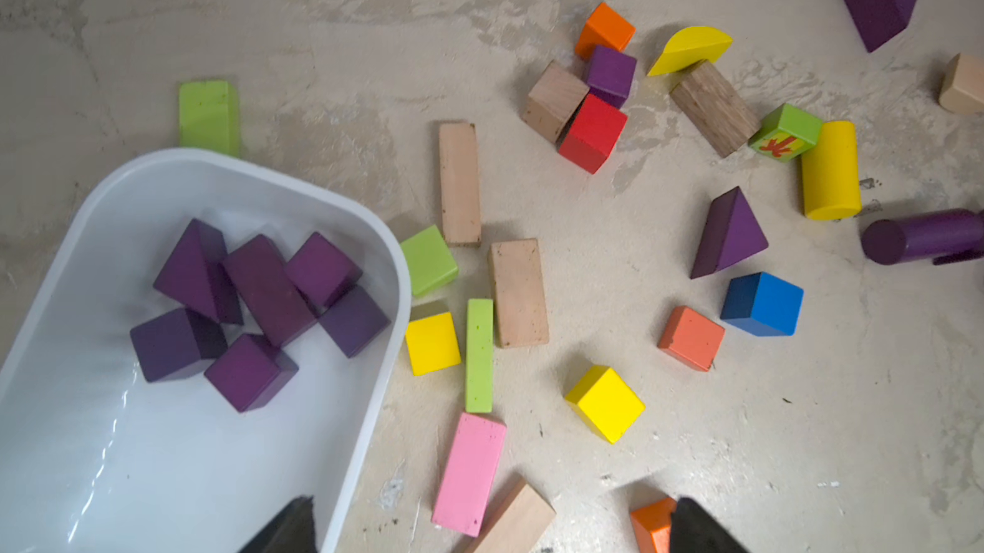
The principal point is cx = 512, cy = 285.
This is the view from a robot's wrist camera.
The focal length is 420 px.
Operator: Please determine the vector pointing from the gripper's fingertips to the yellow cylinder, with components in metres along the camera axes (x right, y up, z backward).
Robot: [0.221, 0.123, -0.180]
